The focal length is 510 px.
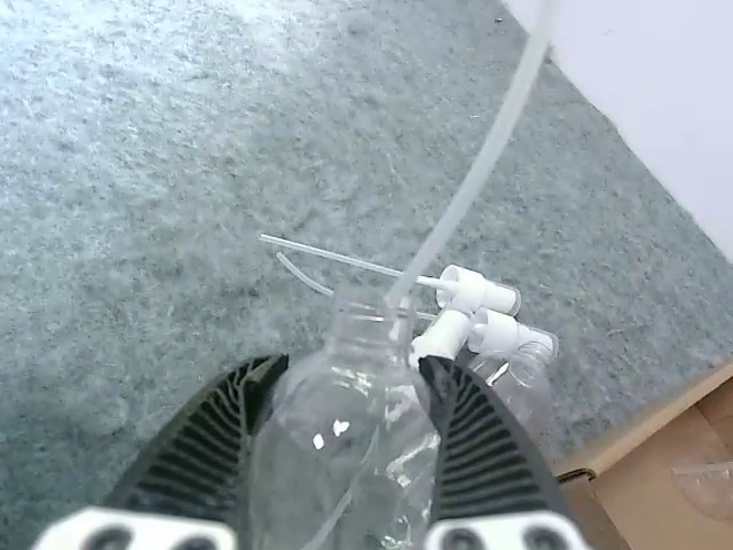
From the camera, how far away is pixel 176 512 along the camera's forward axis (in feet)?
0.26

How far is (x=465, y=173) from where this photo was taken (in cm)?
35.4

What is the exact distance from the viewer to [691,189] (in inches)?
17.39

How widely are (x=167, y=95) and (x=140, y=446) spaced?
0.19 meters

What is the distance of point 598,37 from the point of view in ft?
1.56

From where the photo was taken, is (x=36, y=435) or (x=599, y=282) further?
(x=599, y=282)

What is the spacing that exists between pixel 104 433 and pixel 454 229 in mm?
215

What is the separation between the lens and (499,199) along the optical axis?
35.3 centimetres

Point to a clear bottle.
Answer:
(345, 460)

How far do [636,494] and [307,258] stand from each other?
0.21m

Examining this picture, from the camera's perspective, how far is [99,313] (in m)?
0.21

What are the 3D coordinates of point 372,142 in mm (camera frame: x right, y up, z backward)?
(-3, 86, -334)

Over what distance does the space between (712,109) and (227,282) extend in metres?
0.40

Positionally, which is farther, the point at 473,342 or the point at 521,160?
the point at 521,160

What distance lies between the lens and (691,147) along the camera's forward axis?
17.08 inches

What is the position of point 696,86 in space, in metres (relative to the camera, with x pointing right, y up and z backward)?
(0.259, 0.154, -0.419)

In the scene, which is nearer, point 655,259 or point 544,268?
point 544,268

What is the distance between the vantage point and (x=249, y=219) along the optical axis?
262 mm
